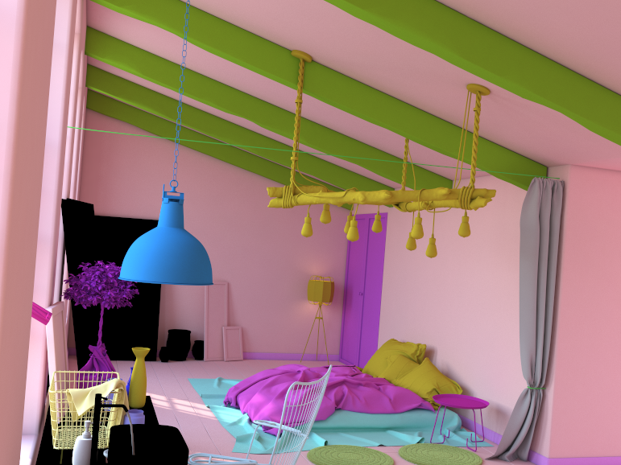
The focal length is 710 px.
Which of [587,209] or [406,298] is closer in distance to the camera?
[587,209]

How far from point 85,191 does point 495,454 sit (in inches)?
292

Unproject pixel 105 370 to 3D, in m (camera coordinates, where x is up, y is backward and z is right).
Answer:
(-0.90, -4.68, -1.33)

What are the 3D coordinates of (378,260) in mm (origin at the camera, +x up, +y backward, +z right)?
(-437, -11183, 1064)

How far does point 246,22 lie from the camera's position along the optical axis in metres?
6.00

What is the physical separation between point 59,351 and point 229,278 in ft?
24.7

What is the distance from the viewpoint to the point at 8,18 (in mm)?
1853

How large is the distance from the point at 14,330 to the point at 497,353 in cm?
633

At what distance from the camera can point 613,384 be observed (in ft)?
22.7

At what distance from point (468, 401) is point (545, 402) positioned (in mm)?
965

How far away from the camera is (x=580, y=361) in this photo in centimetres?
682

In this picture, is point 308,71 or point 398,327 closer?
point 308,71

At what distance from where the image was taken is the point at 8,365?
82.6 inches

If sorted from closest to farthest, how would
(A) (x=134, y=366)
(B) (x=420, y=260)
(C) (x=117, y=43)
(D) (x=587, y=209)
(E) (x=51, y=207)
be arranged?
(E) (x=51, y=207) < (A) (x=134, y=366) < (D) (x=587, y=209) < (C) (x=117, y=43) < (B) (x=420, y=260)

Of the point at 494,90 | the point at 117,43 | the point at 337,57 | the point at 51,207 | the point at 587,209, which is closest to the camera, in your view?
the point at 51,207

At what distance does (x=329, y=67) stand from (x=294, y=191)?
1166 millimetres

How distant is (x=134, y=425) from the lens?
3.64 metres

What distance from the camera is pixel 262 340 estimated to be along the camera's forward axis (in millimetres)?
12077

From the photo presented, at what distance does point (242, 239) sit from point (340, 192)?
6.23 meters

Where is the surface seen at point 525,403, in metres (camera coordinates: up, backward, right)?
(-1.66, -6.85, 2.09)

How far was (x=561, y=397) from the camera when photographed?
6758 millimetres

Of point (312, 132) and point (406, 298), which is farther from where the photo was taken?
point (406, 298)

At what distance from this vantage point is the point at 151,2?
5.96 metres
